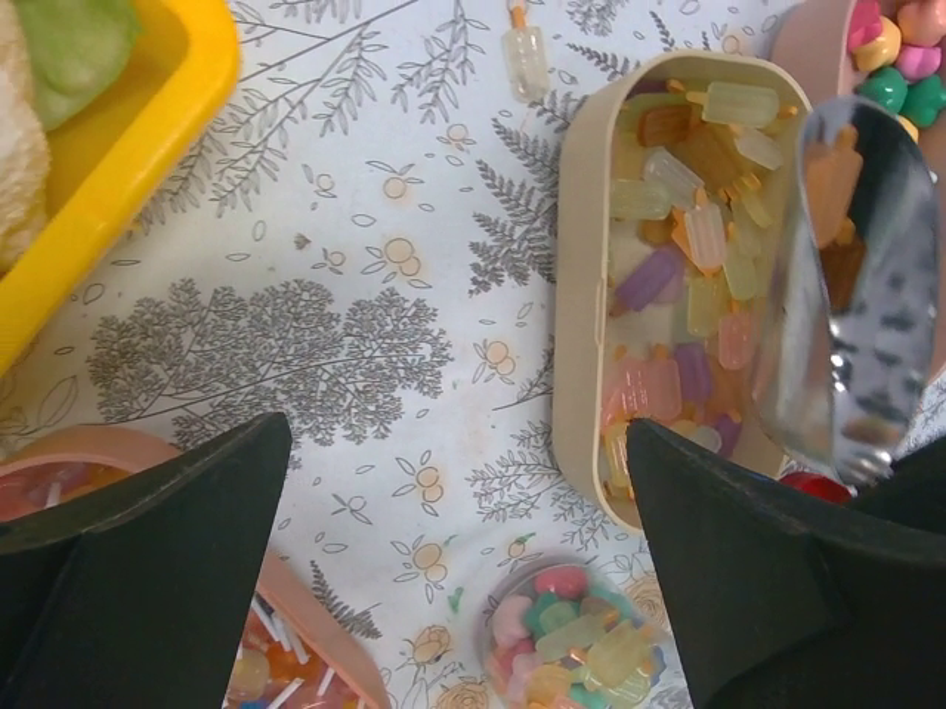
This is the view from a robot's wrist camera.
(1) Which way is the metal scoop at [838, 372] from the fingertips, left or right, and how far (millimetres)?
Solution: 114mm right to line up with the metal scoop at [838, 372].
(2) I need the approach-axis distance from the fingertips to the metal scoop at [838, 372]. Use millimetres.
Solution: 26mm or so.
